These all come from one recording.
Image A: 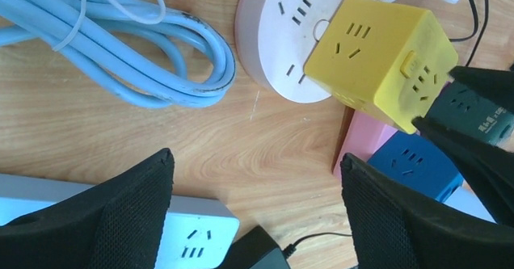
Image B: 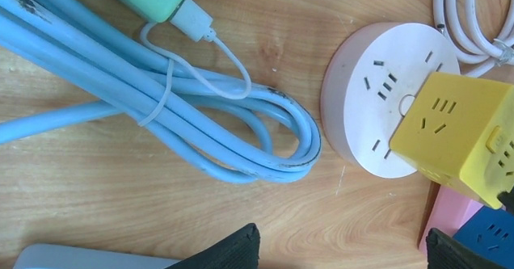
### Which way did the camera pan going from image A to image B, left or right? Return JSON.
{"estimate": "left"}

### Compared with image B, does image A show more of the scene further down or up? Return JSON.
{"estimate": "down"}

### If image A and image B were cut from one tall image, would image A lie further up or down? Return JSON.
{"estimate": "down"}

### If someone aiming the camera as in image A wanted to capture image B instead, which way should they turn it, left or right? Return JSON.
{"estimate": "left"}

